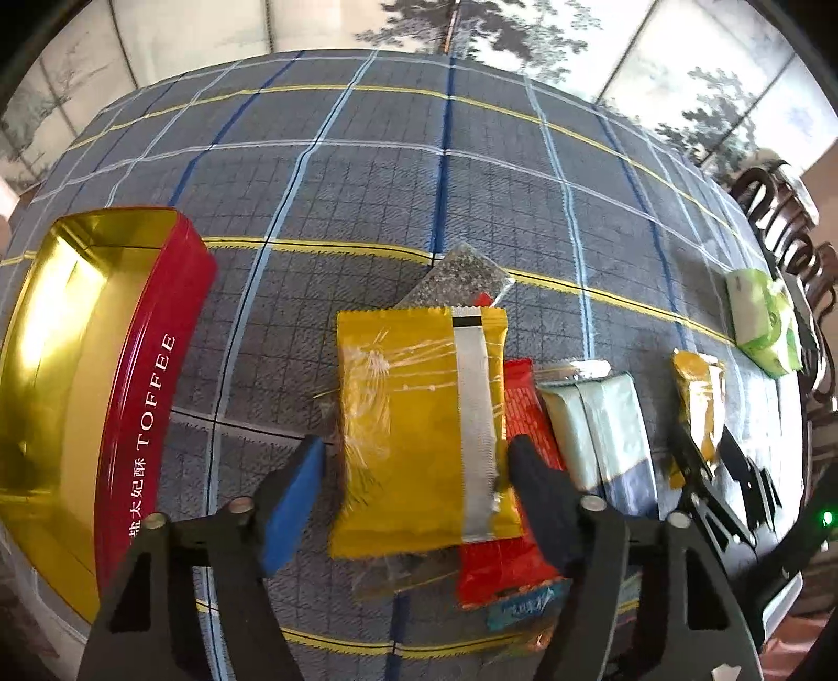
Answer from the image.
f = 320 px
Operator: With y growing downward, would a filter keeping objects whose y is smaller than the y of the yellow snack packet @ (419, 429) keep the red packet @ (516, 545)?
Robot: No
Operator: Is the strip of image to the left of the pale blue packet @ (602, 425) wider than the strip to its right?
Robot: Yes
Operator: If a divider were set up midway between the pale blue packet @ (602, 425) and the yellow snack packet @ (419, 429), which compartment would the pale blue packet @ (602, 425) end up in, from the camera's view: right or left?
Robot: Right
